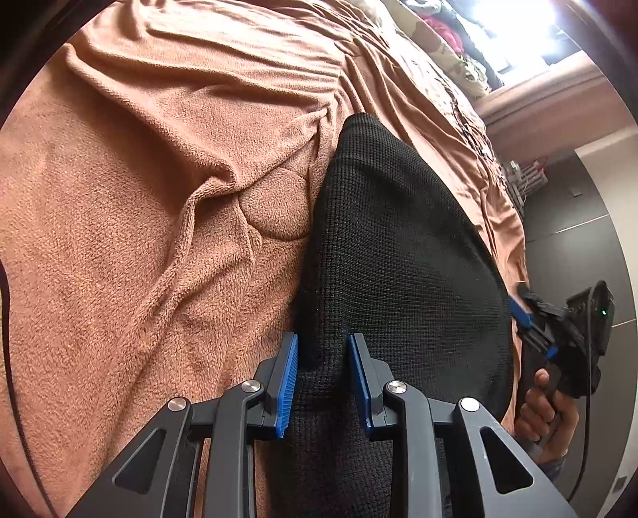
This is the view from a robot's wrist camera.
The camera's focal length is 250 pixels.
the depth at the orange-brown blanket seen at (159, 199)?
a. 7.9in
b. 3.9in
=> b.
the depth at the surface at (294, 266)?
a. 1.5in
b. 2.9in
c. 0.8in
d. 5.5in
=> d.
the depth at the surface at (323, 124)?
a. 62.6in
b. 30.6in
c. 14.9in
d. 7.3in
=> d.
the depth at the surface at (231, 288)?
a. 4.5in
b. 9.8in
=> a.
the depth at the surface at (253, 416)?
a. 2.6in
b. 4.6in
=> a.
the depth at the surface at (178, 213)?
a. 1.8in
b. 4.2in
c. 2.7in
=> b.
